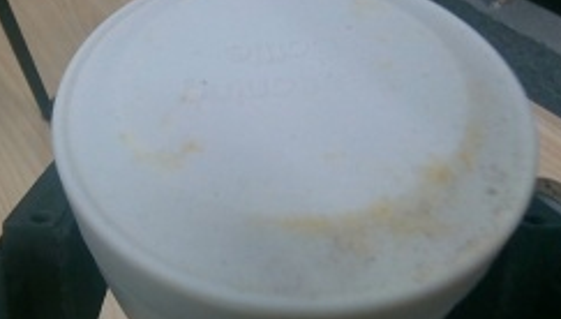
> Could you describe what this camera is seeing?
A round, whitish object with a smooth, flat top fills most of the view, with yellowish-brown stains and faint raised lettering on it. Dark parts that look like a gripper sit on either side of it. Behind it are patches of a light, wood-like surface, and the picture is a little blurry.
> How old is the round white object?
Can't tell from the photo.
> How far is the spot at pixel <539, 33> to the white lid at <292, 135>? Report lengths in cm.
around 161.9 cm
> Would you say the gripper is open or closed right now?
It looks open, with dark parts on either side of the round white object.
